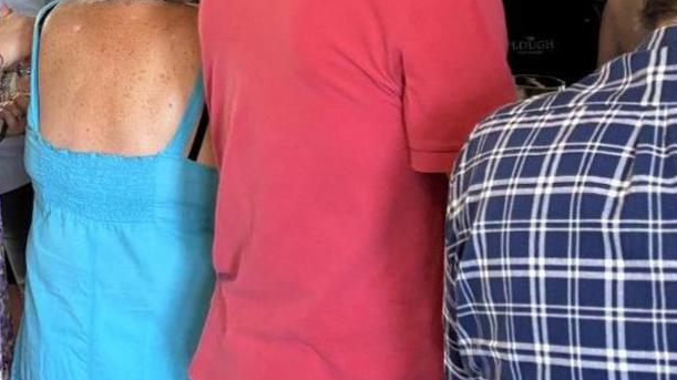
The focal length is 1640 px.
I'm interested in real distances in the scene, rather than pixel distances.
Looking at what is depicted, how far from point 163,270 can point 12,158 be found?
3.22ft

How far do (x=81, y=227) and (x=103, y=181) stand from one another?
0.09 meters

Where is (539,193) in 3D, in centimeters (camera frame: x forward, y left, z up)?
(144, -18, 0)

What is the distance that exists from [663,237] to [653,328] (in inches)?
3.0

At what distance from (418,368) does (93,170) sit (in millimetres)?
596

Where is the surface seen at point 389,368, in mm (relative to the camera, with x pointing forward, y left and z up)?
(1845, -57, -199)

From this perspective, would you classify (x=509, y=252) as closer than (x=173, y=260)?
Yes

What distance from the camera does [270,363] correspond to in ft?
6.21

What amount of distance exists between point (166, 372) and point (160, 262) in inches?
6.1

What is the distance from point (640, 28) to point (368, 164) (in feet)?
1.24

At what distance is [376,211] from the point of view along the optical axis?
1814 mm

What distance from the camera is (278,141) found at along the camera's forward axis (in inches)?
72.9

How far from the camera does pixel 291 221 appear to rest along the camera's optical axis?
6.09 ft

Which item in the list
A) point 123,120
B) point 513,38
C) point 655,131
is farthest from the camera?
point 513,38

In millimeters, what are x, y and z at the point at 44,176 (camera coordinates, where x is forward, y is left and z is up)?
(2276, 410, 18)

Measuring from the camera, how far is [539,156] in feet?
4.78

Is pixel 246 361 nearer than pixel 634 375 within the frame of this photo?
No

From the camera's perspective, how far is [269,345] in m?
1.90

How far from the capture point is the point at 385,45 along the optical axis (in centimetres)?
176

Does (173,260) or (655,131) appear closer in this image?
(655,131)

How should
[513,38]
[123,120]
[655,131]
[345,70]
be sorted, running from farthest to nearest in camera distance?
1. [513,38]
2. [123,120]
3. [345,70]
4. [655,131]

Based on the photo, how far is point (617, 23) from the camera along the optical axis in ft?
11.2

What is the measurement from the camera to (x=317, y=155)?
5.98 ft
